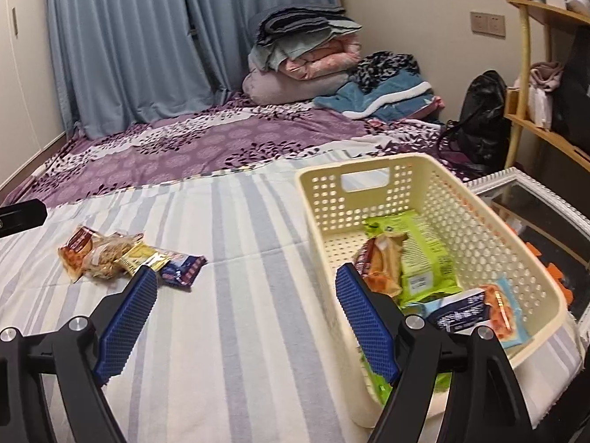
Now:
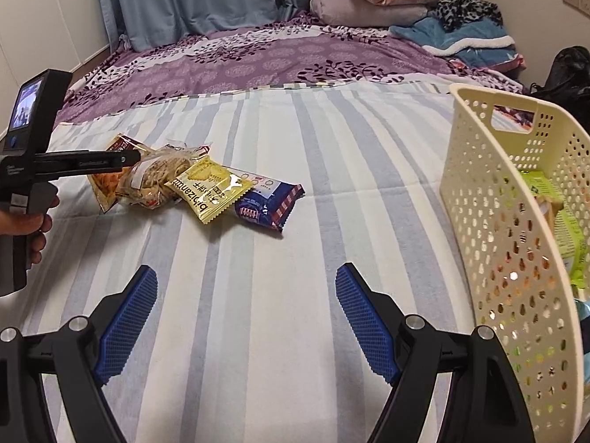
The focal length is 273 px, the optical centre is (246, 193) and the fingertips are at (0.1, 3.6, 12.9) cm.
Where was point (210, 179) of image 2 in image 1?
[143, 256]
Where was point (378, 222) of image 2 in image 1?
[256, 275]
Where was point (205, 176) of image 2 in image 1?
[139, 254]
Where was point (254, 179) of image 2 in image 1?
[172, 254]
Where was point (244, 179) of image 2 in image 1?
[165, 255]
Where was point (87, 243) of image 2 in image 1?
[62, 306]
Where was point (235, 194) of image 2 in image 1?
[159, 265]
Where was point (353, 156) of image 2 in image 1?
[246, 231]
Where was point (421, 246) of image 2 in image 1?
[286, 287]
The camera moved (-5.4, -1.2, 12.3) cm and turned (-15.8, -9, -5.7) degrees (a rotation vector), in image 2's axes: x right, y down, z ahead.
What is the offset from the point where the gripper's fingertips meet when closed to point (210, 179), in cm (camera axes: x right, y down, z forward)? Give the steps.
Same point in image 1: (143, 256)
Lens distortion: too large to triangulate
Depth by eye ~ 24.6 cm
Right of the camera = (x - centre x) * depth / focal length = (210 - 246) * 24.6 / 273 = -3.2 cm
Down from the camera = (y - centre y) * depth / focal length = (179 - 193) * 24.6 / 273 = -1.3 cm
Offset = (right, down, depth) - fingertips = (-3.2, -1.3, 24.6) - (0.1, 3.6, 12.9) = (-3.3, -4.9, 11.7) cm
If I closed now, would that point be between the fingertips? no
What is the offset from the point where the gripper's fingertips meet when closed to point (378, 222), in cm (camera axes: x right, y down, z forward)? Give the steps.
Same point in image 1: (256, 275)
Lens distortion: too large to triangulate
Depth by eye ~ 21.5 cm
Right of the camera ~ 11.3 cm
Down from the camera ~ 2.5 cm
Offset = (right, down, depth) - fingertips = (11.3, 2.5, 21.5) - (0.1, 3.6, 12.9) = (11.2, -1.1, 8.6) cm
If I closed now, would that point be between the fingertips? no
